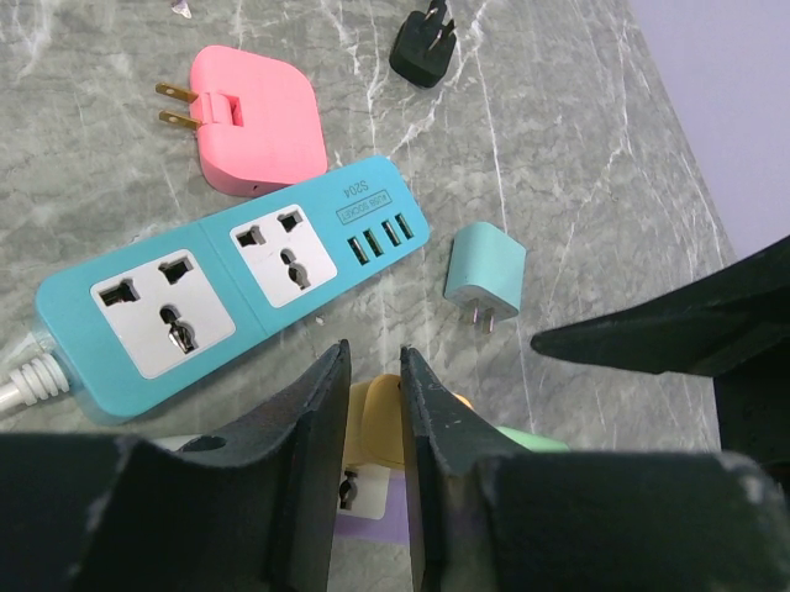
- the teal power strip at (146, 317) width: 4.8 cm
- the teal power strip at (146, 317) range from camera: 15.1 cm
